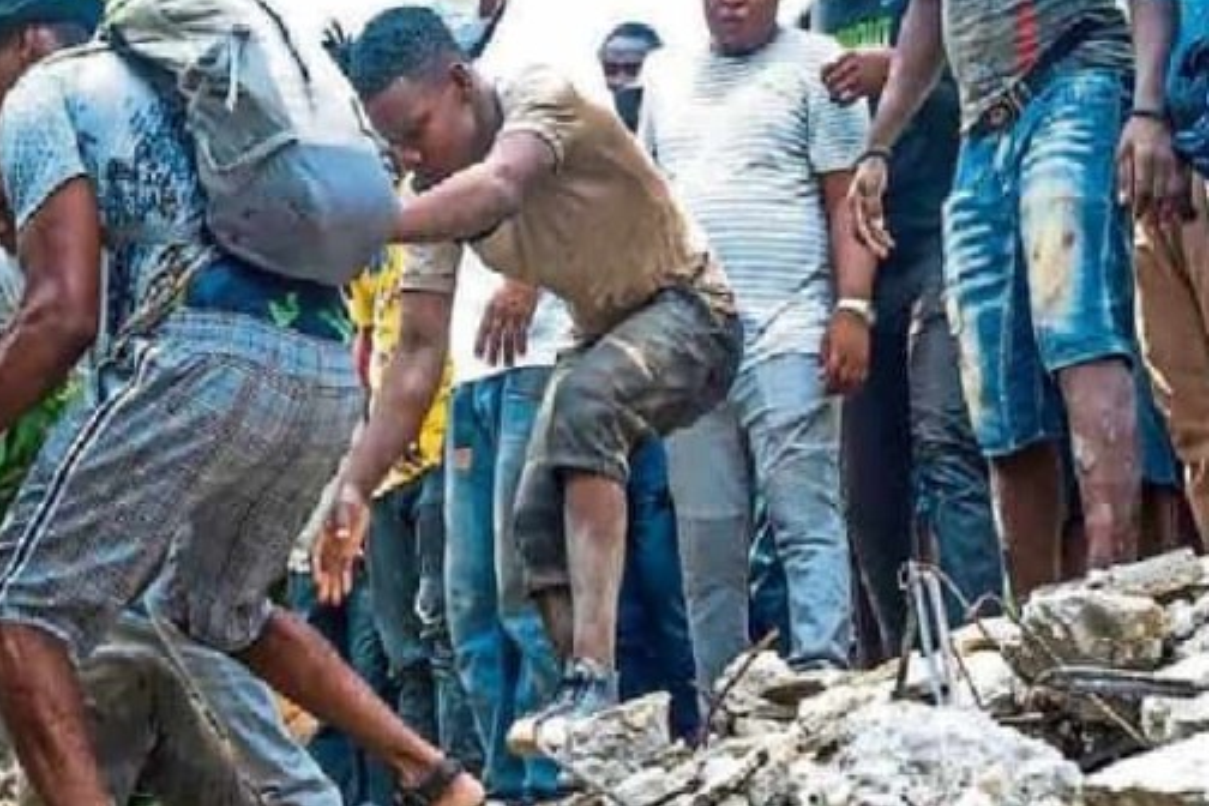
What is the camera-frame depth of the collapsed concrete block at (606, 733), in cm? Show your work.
Opposite edges: (541, 749), (669, 712)
Actual span across the line of sight ≈ 25.5 cm
Span in pixels = sqrt((669 - 541)^2 + (749 - 712)^2) = 133 px
Focal length ≈ 3040 px
Distance = focal length * actual span / span in pixels = 3040 * 25.5 / 133 = 582.9 cm
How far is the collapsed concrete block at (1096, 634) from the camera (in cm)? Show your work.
Opposite edges: (1005, 647), (1165, 643)
Actual span across the line of sight ≈ 25.4 cm
Span in pixels = sqrt((1165 - 1005)^2 + (647 - 643)^2) = 160 px
Distance = focal length * actual span / span in pixels = 3040 * 25.4 / 160 = 482.6 cm
